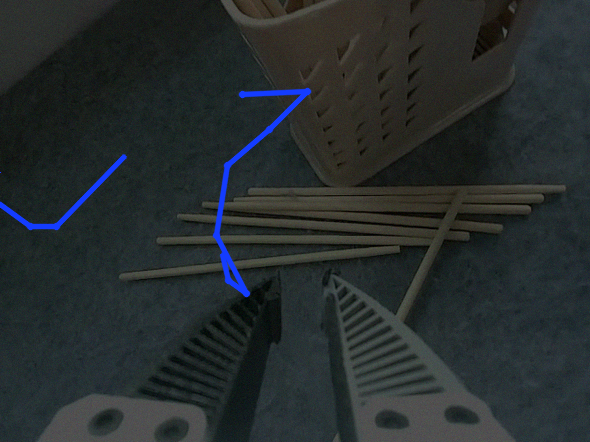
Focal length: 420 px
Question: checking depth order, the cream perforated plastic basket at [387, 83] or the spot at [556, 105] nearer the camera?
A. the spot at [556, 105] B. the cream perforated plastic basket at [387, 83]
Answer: B. the cream perforated plastic basket at [387, 83]

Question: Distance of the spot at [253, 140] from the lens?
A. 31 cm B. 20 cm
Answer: A. 31 cm

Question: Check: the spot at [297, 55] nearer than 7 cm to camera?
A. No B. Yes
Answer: A. No

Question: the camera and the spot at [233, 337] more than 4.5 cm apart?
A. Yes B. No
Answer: A. Yes

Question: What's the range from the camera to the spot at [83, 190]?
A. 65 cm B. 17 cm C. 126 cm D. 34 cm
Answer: D. 34 cm

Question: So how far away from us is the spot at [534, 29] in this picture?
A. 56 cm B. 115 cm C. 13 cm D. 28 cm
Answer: D. 28 cm

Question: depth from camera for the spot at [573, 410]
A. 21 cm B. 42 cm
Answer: A. 21 cm

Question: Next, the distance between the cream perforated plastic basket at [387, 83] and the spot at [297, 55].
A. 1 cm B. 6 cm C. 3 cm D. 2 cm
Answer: B. 6 cm

